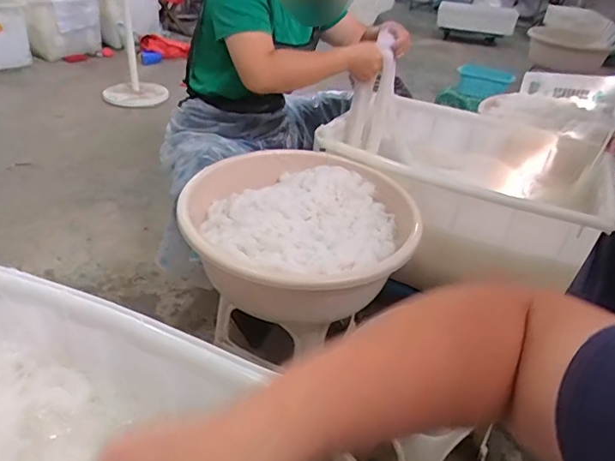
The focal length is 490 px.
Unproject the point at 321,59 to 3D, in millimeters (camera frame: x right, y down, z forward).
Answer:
(30, -381, 1082)

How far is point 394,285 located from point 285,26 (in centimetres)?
71.8

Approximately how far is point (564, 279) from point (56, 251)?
4.385 ft

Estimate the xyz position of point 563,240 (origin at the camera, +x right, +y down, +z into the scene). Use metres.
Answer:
(0.531, 0.020, 1.019)

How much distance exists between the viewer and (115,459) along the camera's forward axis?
205 mm

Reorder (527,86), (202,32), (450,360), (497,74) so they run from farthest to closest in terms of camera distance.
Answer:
(497,74) > (527,86) > (202,32) > (450,360)

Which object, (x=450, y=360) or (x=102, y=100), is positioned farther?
(x=102, y=100)

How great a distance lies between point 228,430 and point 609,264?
1192 millimetres

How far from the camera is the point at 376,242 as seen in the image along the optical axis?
3.102 feet

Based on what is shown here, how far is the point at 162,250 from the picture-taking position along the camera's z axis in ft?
3.46

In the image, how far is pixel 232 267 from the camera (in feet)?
2.59

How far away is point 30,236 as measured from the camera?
1.46m

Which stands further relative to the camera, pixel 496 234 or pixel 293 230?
pixel 496 234

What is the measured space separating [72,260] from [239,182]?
1.989ft

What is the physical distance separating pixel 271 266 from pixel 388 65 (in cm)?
58.5

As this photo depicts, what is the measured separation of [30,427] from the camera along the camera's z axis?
0.60 metres

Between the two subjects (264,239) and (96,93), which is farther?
(96,93)

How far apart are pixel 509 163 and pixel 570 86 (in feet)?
1.75

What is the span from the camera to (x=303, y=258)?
2.836ft

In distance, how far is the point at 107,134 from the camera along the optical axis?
2092mm

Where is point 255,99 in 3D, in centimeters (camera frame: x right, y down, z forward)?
(-13.6, -33.8, 125.2)

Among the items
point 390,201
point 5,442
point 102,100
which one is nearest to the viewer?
point 5,442

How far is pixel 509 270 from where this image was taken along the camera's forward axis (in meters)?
1.13
